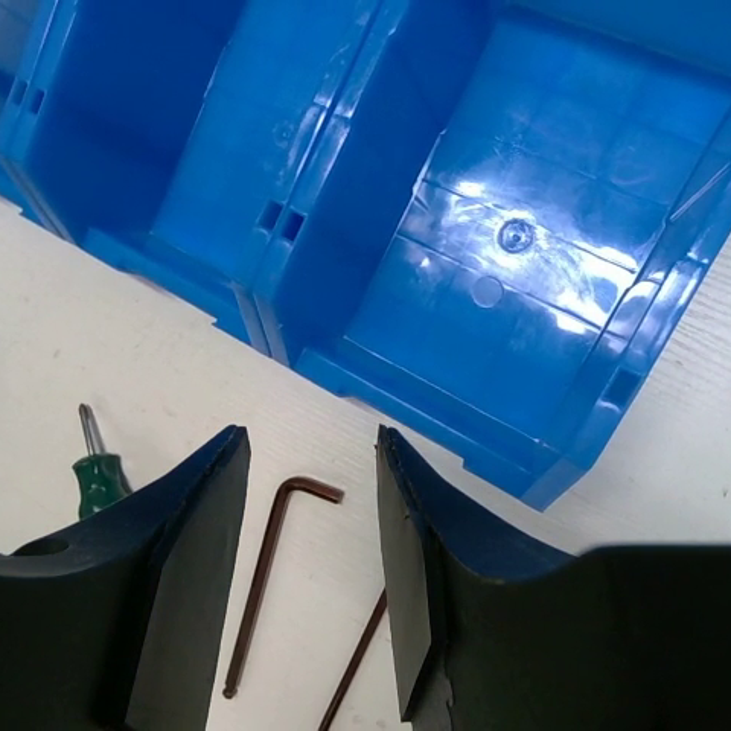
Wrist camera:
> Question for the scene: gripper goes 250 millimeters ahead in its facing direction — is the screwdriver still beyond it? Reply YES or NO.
NO
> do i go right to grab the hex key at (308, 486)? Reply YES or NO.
NO
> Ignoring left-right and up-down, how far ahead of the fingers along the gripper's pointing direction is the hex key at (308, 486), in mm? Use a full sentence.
The forward distance from the fingertips along the gripper's pointing direction to the hex key at (308, 486) is 95 millimeters.
